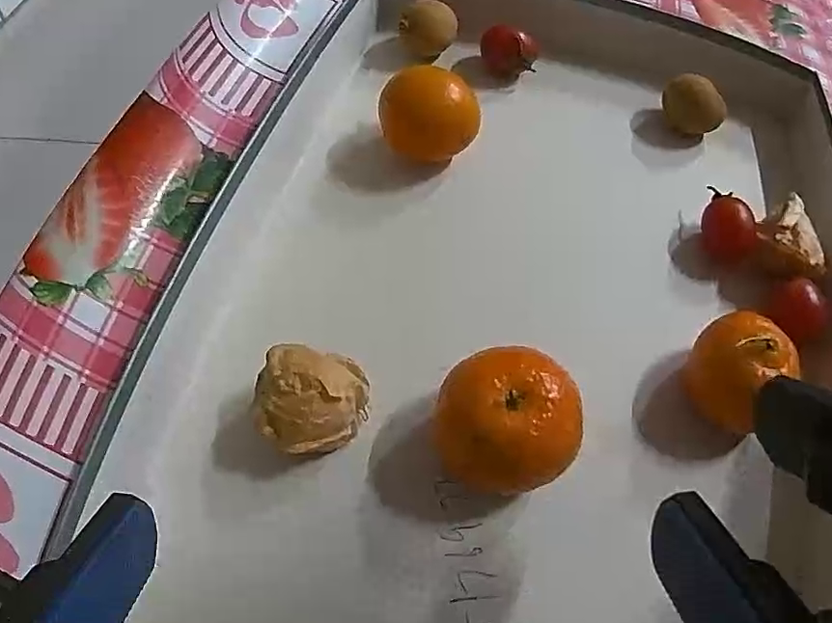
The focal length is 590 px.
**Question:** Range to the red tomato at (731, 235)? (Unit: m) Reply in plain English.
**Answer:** In this image, the depth of the red tomato at (731, 235) is roughly 0.176 meters.

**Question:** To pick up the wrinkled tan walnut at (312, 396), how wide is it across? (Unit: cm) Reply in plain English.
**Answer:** Edge to edge, the wrinkled tan walnut at (312, 396) spans 3.0 centimeters.

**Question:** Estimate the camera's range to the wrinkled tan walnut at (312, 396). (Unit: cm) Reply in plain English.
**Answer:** The distance between the lens and the wrinkled tan walnut at (312, 396) is 14.4 centimeters.

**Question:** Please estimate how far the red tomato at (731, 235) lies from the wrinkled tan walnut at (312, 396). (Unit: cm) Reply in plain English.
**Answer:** The distance separating the red tomato at (731, 235) and the wrinkled tan walnut at (312, 396) is roughly 14.4 centimeters.

